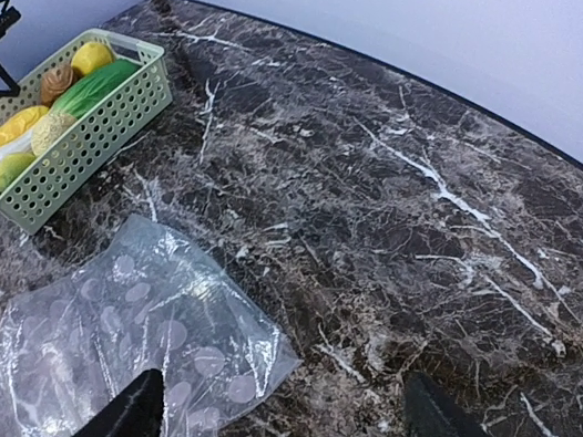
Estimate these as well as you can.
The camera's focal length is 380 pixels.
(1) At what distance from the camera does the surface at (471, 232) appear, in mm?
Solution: 334 millimetres
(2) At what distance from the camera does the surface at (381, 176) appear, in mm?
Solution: 384 millimetres
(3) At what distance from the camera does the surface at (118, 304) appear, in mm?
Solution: 331 millimetres
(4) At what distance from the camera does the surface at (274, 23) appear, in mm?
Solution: 617 millimetres
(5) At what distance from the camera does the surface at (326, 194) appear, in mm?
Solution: 379 millimetres
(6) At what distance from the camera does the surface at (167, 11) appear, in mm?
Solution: 698 millimetres
